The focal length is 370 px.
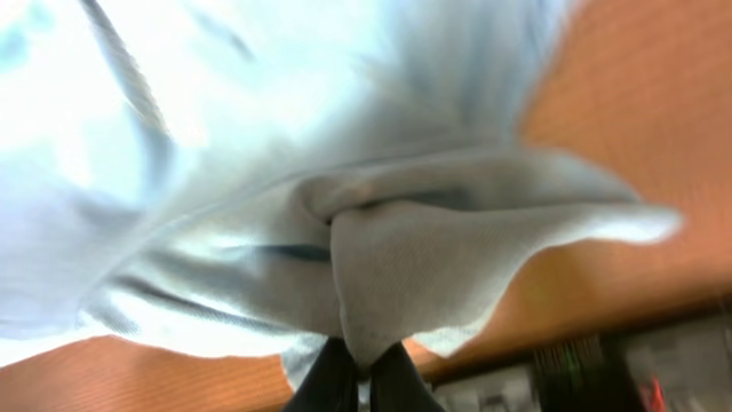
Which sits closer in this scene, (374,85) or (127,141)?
(374,85)

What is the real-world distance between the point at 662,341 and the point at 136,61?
1.276 feet

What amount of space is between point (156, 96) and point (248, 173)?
0.232 ft

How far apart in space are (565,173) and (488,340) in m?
0.130

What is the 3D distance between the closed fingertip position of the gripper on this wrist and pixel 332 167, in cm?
14.7

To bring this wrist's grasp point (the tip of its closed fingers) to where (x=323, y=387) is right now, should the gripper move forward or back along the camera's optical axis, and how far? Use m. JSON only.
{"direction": "back", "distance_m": 0.035}

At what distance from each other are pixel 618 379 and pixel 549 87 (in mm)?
223

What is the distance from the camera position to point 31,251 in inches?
11.21

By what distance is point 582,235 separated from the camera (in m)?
0.233

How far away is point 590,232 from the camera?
23.2 centimetres

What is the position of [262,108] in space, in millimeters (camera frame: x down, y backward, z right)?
(-57, -220, -59)

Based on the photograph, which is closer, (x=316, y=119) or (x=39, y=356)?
(x=316, y=119)

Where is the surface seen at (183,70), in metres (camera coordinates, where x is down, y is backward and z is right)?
(-0.078, -0.215, -0.104)

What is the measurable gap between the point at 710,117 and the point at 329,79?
0.685 feet

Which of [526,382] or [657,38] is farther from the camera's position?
[526,382]

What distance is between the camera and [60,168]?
25.3 cm

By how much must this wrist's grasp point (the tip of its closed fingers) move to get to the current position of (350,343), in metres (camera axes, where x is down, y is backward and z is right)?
(-0.005, 0.017, -0.002)

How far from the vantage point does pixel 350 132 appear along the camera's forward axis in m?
0.220

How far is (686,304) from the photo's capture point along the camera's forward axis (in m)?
0.250

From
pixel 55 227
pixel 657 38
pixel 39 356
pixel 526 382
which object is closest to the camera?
pixel 657 38

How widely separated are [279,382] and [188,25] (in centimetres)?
28.5

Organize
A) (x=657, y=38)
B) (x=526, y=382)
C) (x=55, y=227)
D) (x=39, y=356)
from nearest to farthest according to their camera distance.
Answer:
(x=657, y=38)
(x=526, y=382)
(x=55, y=227)
(x=39, y=356)

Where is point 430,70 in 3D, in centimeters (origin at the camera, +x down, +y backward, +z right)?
(-7.3, -20.3, 3.7)

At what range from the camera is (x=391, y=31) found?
19.5cm

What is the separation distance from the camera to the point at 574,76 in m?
0.198

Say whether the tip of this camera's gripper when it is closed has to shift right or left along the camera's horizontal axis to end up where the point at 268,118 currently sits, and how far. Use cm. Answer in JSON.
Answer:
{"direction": "left", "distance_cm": 5.6}

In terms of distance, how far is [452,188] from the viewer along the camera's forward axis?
215 millimetres
